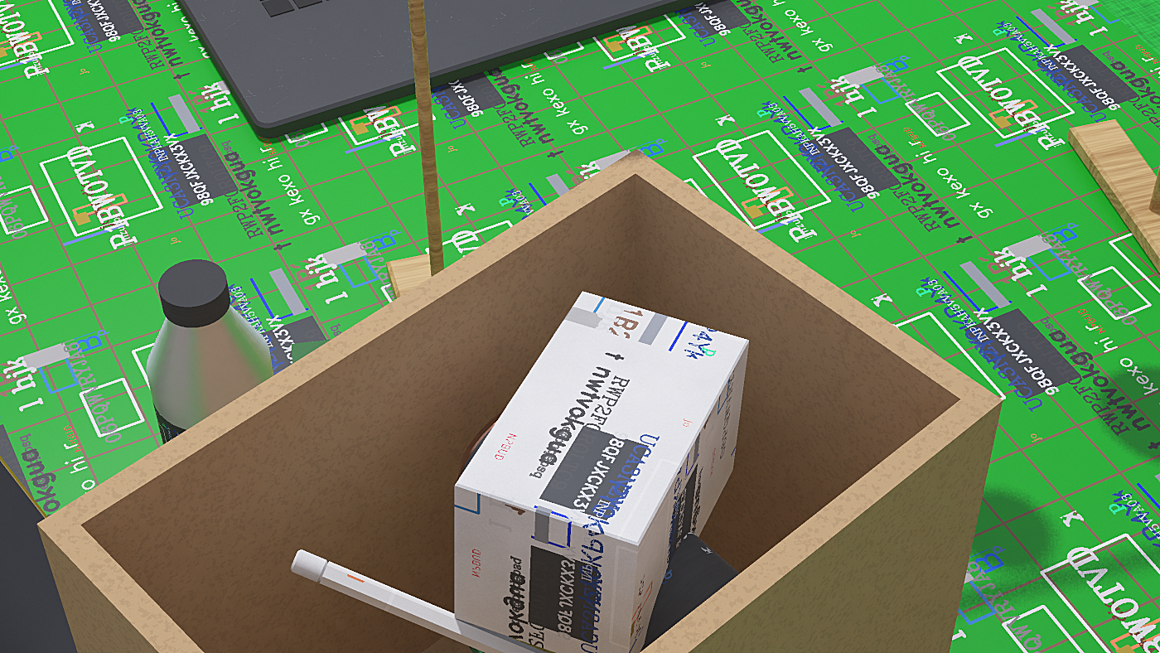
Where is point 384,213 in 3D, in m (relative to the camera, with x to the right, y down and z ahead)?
(-0.113, -0.065, 1.167)

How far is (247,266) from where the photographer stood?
1.14 meters

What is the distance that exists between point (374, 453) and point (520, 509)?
0.13 metres

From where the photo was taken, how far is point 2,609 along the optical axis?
96.2cm

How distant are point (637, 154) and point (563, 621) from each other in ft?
0.71

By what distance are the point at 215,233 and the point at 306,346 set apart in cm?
13.2

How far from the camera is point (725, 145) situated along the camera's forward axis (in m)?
1.21

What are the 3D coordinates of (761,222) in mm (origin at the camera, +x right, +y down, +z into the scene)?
(104, -60, 1159)

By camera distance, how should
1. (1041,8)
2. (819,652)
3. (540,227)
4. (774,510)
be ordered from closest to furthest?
(819,652) < (540,227) < (774,510) < (1041,8)

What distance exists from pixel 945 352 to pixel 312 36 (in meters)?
0.45

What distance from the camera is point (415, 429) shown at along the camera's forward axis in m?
0.84

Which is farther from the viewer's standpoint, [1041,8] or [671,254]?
[1041,8]

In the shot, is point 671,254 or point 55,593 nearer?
point 671,254

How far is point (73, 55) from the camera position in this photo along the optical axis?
127.1 cm

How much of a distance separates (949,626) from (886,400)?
121mm

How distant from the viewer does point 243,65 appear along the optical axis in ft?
4.08

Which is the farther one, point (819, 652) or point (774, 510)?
point (774, 510)

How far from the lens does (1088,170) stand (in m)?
1.19

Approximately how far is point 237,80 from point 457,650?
1.448 ft

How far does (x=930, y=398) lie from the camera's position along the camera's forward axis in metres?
0.78

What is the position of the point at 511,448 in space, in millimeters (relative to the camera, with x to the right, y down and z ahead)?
(-25, 45, 746)

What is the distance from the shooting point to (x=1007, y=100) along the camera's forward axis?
1.23 metres

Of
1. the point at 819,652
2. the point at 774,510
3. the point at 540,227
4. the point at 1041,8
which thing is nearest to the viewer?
the point at 819,652
